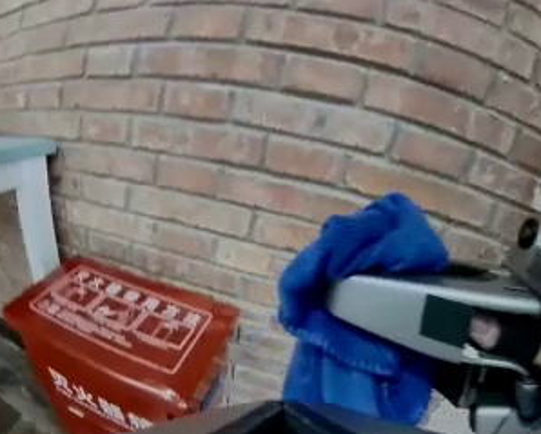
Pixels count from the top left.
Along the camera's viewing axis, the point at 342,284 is 0.119 m out.
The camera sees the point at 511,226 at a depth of 0.361 m.
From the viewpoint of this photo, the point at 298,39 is 0.374 m away.
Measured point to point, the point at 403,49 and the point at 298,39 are 0.148 m apart.
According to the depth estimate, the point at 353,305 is 0.116 m from the camera.
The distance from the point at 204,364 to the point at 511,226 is 0.523 m.
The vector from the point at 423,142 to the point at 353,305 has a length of 0.349 m.
